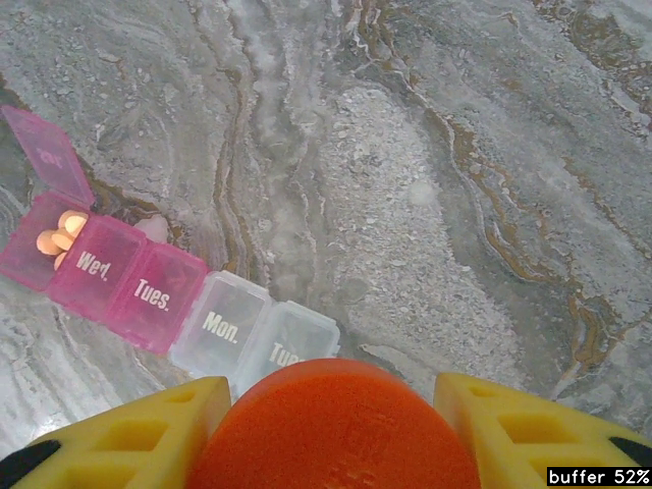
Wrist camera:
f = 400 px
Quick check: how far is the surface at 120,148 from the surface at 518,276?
198 mm
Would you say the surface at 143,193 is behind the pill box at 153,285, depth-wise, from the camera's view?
Yes
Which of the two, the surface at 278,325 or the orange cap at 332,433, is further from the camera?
The surface at 278,325
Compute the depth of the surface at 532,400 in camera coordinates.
76 mm
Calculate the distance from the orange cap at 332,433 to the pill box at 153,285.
117 mm
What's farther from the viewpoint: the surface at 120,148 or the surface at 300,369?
The surface at 120,148
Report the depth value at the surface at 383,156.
190 mm
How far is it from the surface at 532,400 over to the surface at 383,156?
135 mm
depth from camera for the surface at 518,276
173 mm
